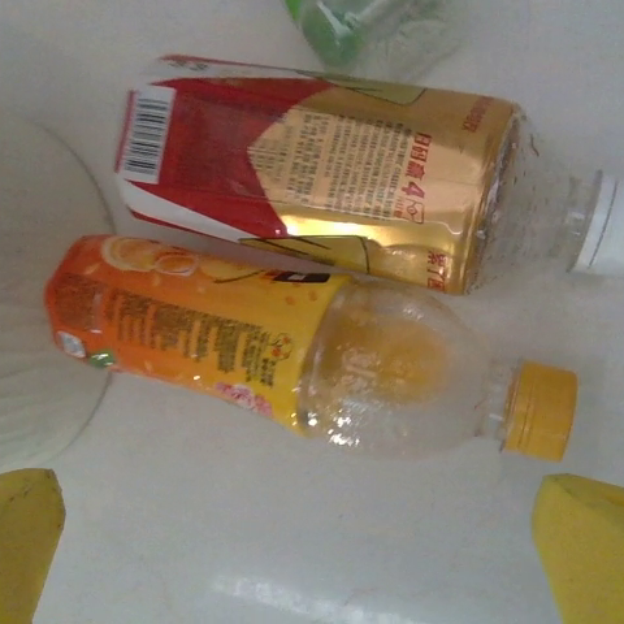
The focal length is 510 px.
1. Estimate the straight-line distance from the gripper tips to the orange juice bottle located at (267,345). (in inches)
3.3 in
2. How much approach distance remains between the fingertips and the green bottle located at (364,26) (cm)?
13.2 cm
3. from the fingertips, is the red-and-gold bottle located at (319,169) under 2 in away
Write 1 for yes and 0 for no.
0
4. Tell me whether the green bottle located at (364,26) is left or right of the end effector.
Right
